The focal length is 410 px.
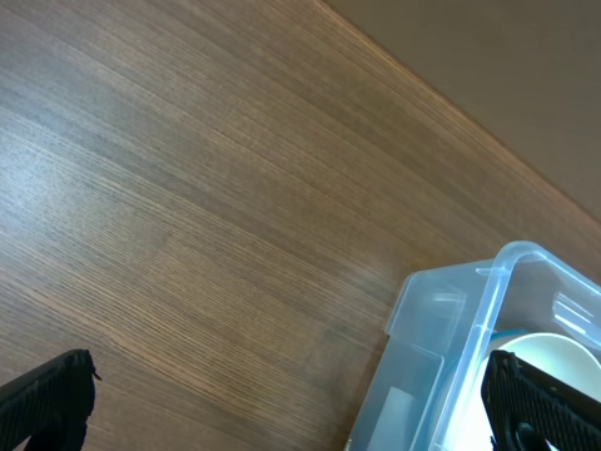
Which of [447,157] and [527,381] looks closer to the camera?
[527,381]

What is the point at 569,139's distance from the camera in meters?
0.42

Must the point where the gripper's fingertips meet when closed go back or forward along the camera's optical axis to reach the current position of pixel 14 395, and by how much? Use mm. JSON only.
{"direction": "back", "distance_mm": 26}

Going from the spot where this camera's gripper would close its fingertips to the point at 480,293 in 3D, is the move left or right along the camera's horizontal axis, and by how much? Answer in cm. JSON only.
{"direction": "right", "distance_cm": 12.6}

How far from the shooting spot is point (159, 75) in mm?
352

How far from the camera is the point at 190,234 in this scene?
13.58 inches

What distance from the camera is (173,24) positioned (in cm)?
36.2

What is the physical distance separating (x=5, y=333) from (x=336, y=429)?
28.1 cm

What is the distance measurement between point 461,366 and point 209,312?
0.20 m

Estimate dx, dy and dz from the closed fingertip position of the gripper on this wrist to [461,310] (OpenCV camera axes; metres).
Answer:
(0.121, 0.028, 0.204)

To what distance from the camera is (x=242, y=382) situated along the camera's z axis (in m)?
0.34

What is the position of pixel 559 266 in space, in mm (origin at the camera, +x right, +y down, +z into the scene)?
(185, 29, 292)

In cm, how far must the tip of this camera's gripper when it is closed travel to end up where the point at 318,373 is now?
29.1

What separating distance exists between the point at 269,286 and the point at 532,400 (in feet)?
0.96

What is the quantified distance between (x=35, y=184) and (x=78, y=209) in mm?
36

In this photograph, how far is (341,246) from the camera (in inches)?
15.33

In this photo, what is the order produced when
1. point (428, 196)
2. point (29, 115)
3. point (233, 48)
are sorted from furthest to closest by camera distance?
1. point (428, 196)
2. point (233, 48)
3. point (29, 115)

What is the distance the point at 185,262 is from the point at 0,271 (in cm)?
13.6

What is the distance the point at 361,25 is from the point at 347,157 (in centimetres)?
14.1

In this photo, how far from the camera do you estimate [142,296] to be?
0.33 metres

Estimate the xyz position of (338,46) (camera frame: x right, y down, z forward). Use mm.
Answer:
(39, -181, 414)

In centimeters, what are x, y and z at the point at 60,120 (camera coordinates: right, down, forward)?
(-19.4, -8.4, 32.2)

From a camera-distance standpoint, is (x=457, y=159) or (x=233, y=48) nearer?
(x=233, y=48)

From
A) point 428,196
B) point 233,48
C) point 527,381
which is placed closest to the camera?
point 527,381

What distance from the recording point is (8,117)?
310 mm

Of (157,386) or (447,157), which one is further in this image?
(447,157)

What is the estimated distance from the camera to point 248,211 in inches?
14.32
